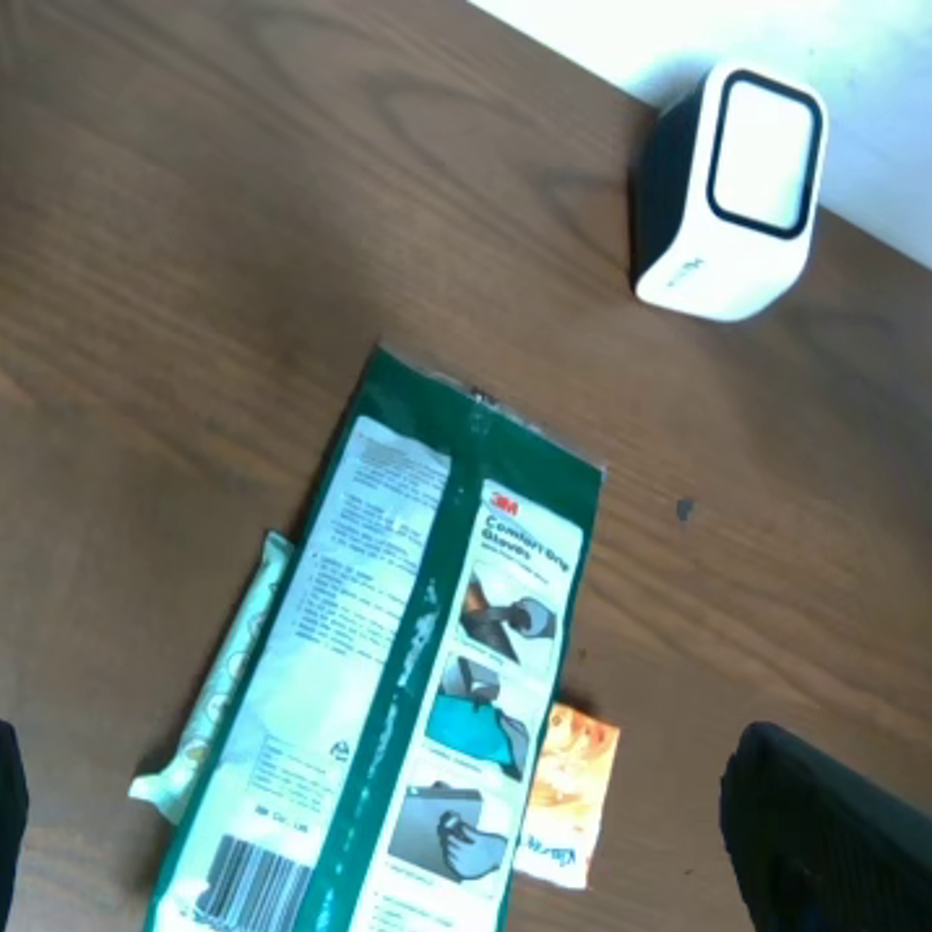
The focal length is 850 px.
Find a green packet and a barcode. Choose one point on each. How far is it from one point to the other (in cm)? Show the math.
Green packet: at (352, 818), depth ≈ 32.6 cm
Barcode: at (253, 881), depth ≈ 30.8 cm
Offset across the image ≈ 3.9 cm
Depth offset = 32.6 - 30.8 = 1.8 cm
Straight-line distance = sqrt(offset across the image^2 + depth offset^2) = sqrt(3.9^2 + 1.8^2) = 4.3 cm
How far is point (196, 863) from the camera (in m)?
0.305
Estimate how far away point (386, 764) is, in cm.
33.9
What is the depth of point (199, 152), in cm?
43.1
